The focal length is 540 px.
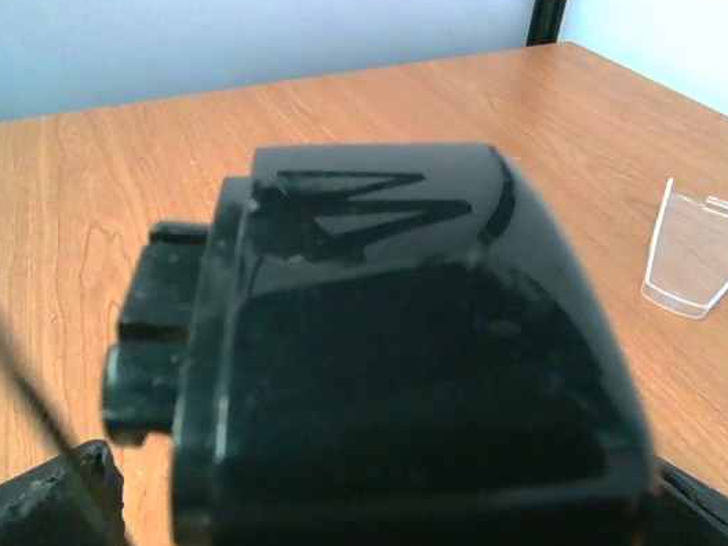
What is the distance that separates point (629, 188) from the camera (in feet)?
1.390

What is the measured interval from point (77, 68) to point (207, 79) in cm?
12.8

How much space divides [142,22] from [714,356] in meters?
0.568

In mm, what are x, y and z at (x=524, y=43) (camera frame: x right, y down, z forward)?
(223, -319, 753)

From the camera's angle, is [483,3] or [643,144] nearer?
[643,144]

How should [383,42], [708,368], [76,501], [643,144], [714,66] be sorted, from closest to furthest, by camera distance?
[76,501], [708,368], [643,144], [714,66], [383,42]

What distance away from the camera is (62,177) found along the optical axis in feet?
1.347

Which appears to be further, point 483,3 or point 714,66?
point 483,3

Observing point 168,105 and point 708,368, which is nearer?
point 708,368

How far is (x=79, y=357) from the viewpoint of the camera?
0.915 feet

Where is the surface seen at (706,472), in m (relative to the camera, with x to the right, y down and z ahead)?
(0.156, 0.090, 0.239)

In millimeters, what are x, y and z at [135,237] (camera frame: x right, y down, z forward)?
(-151, -23, 356)

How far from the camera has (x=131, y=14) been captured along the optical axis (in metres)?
0.536

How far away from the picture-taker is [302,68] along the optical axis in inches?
25.16

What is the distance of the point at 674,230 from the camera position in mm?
380

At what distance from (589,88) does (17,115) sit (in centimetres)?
59.2

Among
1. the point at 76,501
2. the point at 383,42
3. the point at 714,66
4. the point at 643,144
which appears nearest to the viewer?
the point at 76,501

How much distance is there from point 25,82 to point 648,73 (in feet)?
2.179

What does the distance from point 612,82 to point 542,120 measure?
0.147m

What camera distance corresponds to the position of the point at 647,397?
27.0 centimetres

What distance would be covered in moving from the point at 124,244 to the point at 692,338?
1.150ft

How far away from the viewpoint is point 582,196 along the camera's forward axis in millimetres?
411

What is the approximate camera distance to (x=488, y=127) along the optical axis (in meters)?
0.497
